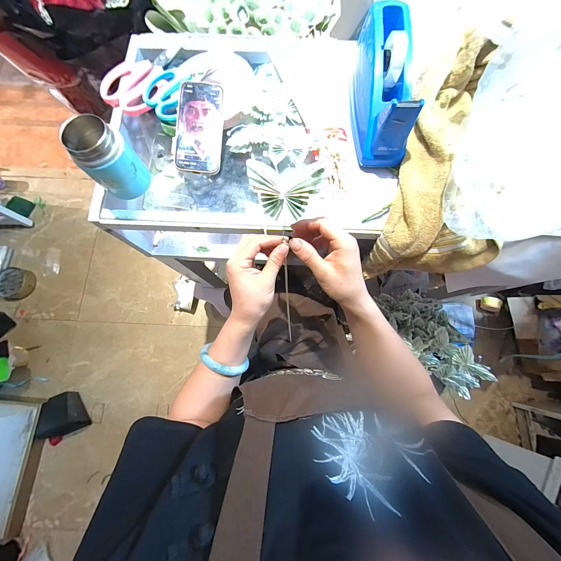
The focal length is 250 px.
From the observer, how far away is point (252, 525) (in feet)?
0.56

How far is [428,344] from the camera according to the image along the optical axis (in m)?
0.68

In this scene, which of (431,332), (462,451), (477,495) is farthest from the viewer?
(431,332)

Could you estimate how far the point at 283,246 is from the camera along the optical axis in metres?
0.32

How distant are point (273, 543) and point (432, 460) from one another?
0.16 m

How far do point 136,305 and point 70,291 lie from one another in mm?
312

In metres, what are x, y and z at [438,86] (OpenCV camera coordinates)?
(0.242, -0.297, 0.380)

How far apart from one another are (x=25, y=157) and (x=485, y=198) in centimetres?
226.3

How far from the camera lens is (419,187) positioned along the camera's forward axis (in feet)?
1.24

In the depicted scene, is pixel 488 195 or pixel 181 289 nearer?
pixel 488 195

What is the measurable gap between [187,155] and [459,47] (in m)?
0.46

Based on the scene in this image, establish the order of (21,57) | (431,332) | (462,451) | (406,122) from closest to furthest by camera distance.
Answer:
(462,451) → (406,122) → (431,332) → (21,57)

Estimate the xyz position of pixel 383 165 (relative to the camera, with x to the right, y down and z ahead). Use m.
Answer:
(0.169, -0.189, 0.409)

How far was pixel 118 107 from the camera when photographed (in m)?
0.44

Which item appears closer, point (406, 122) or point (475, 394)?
point (406, 122)

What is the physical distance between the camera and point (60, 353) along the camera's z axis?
3.536 feet

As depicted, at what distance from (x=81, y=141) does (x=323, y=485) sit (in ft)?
1.60

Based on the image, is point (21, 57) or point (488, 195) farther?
point (21, 57)

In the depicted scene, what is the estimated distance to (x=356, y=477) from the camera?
221 millimetres

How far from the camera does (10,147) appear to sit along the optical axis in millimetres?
1480

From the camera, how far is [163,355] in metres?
1.09

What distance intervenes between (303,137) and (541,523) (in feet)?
1.62

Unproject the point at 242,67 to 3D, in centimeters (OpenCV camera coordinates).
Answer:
(-6.8, -38.7, 45.0)
